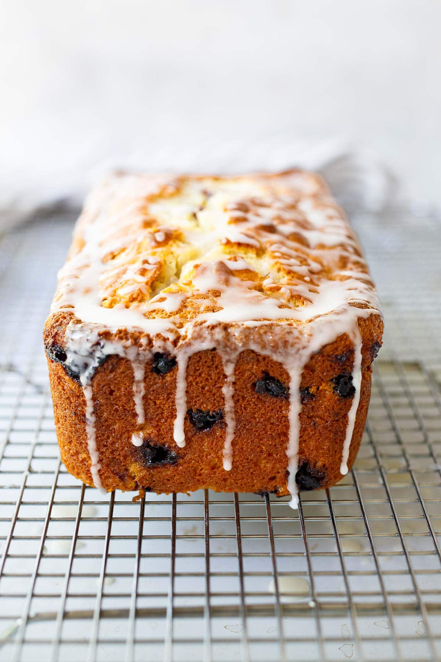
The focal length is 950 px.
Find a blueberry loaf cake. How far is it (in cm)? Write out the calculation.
Pixel: (211, 337)
Opposite edges: (63, 453), (348, 228)
Span in the image = √((348 - 63)² + (453 - 228)²) = 363 px
Actual span ≈ 13.3 cm
Distance = focal length · actual span / span in the image = 950 · 13.3 / 363 = 34.8 cm
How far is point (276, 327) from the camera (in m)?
0.33
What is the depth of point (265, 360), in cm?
33.2
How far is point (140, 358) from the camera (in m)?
0.33
